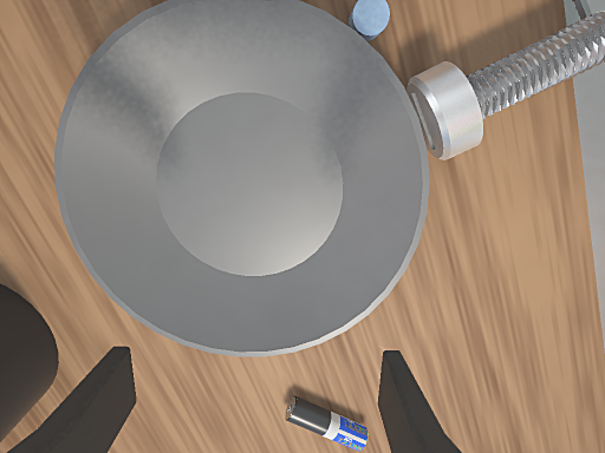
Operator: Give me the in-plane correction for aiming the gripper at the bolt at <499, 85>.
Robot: 9.2 cm right, 8.5 cm up
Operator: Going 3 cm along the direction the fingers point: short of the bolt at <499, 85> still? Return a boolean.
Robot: True
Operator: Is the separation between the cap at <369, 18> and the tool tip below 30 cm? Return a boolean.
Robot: True
